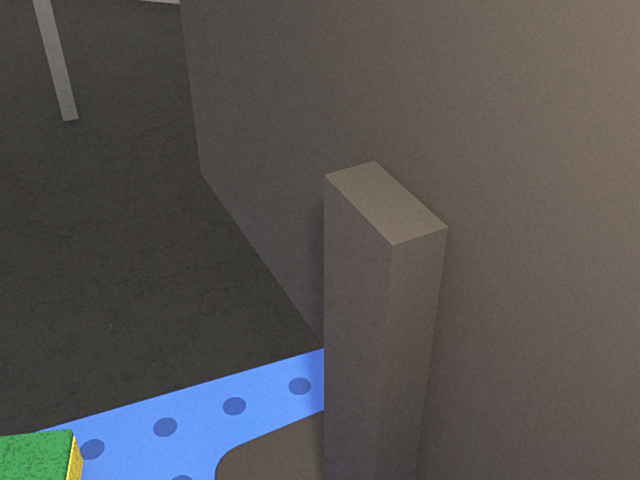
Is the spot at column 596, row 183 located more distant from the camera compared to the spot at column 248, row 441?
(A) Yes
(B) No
B

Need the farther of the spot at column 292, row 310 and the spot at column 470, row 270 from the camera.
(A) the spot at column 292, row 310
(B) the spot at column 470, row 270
A

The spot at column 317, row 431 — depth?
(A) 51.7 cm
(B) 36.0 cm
A

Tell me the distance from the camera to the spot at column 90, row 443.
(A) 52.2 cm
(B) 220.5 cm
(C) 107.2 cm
A

